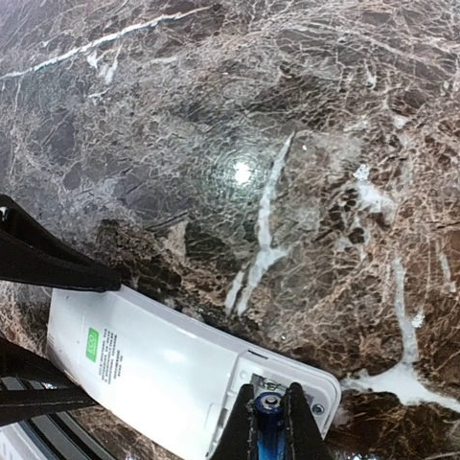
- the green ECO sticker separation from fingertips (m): 0.08
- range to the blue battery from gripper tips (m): 0.01
